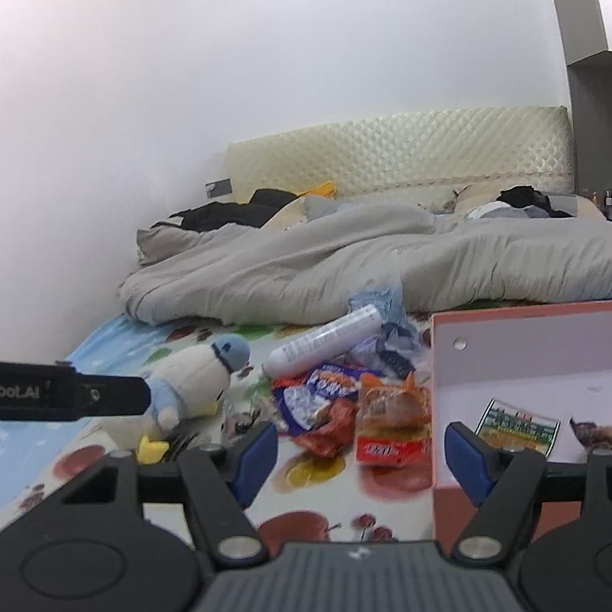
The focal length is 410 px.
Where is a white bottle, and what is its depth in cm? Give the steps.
Pixel: (331, 340)
Opposite edges: (264, 372), (381, 316)
Size in pixels = √((381 − 264)² + (372 − 316)²) = 130 px
Physical size ≈ 21.9 cm
Depth = focal length × physical size / size in pixels = 410 × 21.9 / 130 = 69.1 cm
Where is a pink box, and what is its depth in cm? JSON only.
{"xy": [598, 362], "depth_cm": 55.7}
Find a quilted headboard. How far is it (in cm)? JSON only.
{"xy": [405, 156], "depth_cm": 190.0}
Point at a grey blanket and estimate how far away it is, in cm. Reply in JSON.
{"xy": [236, 275], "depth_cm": 88.7}
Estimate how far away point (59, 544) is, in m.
0.047
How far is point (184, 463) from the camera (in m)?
0.083
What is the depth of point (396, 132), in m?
1.866
